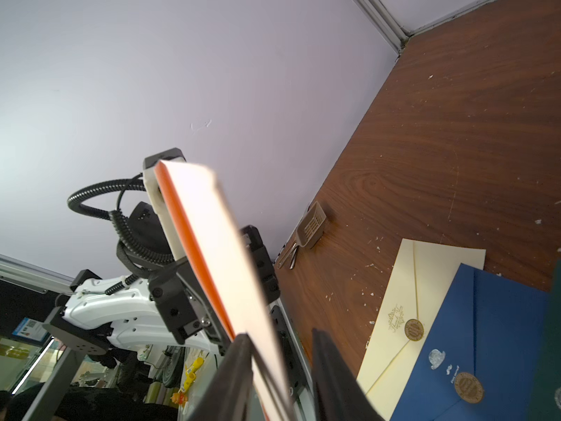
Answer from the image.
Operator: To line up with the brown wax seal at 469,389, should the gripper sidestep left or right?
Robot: right
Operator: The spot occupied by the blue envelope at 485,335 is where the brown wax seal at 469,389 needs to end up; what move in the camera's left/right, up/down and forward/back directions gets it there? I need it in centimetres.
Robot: 2.7 centimeters to the right, 4.8 centimeters up, 1.1 centimeters forward
